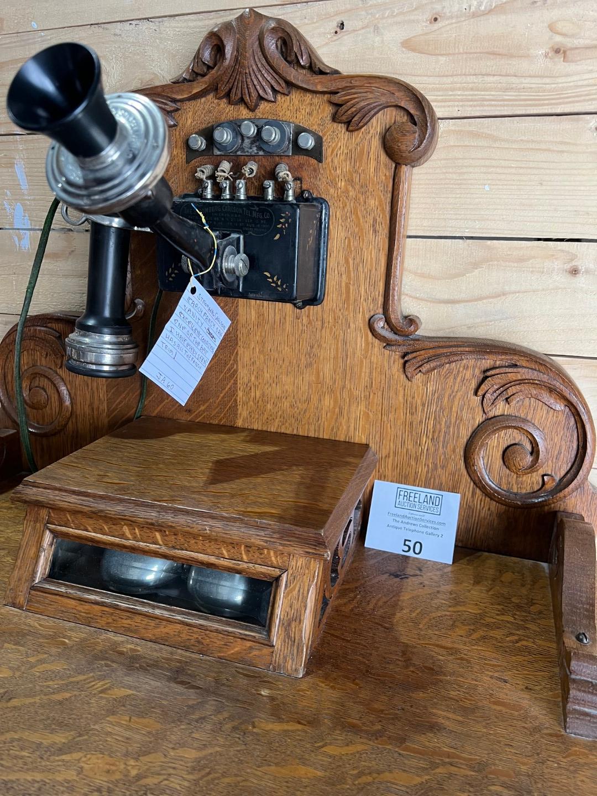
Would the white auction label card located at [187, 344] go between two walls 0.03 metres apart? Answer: No
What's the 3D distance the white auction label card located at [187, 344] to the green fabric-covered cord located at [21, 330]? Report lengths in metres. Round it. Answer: 0.17
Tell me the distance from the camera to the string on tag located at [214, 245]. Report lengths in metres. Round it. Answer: 0.78
